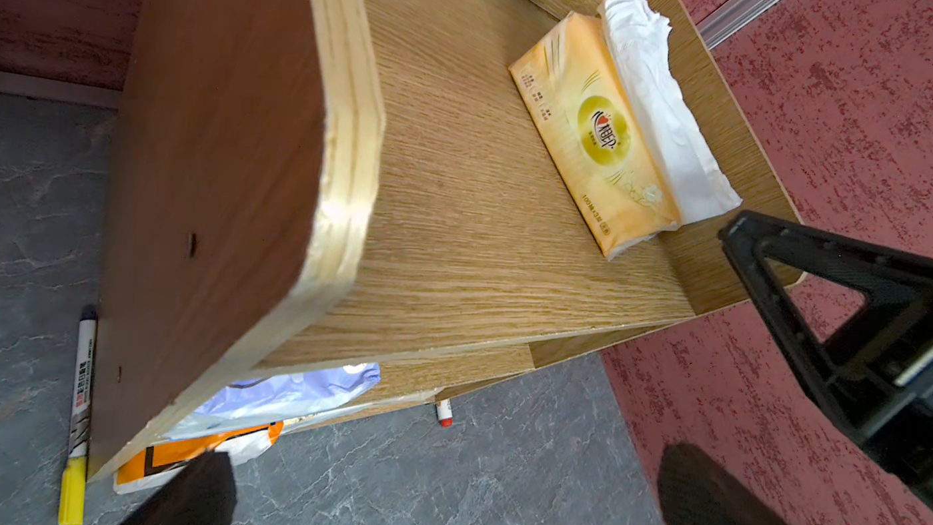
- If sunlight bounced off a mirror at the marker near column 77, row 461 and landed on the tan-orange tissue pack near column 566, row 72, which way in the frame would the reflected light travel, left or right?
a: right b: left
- a
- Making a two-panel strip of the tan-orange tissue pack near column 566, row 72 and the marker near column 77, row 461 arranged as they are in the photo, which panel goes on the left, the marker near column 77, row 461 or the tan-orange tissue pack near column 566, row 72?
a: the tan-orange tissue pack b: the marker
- b
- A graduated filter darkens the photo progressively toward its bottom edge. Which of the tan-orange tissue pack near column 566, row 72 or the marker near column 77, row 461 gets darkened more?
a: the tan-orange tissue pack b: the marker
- b
